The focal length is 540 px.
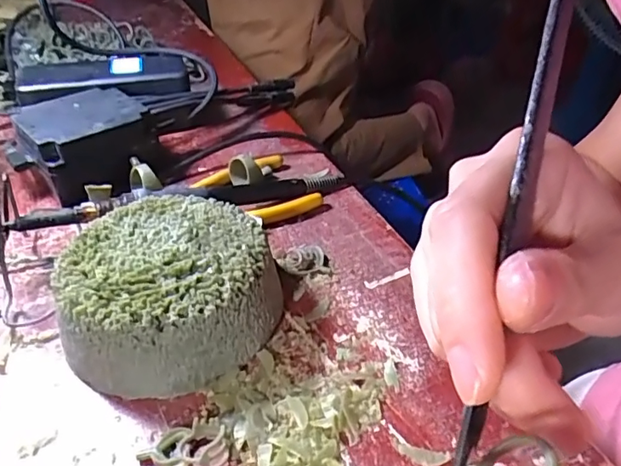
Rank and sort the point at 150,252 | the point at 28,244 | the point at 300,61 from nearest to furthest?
the point at 150,252 < the point at 28,244 < the point at 300,61

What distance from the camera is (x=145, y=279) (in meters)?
0.242

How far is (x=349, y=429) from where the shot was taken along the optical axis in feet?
0.743

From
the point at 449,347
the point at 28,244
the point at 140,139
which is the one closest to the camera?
the point at 449,347

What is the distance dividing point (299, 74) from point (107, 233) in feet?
1.860

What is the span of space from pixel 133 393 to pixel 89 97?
248 mm

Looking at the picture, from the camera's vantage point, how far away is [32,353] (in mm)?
267

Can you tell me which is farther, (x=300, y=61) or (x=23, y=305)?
(x=300, y=61)

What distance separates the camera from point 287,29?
766 millimetres

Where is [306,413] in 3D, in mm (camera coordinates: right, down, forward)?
(-2, 77, 229)

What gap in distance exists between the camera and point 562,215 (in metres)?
0.149

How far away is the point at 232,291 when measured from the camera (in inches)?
9.47

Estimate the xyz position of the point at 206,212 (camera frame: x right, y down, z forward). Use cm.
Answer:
(-5.6, -1.1, 28.6)

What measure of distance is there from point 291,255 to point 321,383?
0.093 metres

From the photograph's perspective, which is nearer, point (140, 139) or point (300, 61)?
point (140, 139)

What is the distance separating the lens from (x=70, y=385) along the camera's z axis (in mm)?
249

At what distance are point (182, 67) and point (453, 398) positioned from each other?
0.340m

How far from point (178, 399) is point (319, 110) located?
66.2 cm

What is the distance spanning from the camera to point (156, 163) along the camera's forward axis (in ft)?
1.270

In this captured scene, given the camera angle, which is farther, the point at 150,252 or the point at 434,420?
the point at 150,252

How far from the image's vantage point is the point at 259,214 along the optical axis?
34.1 centimetres

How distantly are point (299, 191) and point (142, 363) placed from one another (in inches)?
6.74

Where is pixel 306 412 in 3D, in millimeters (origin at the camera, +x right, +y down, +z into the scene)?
(-2, 77, 230)
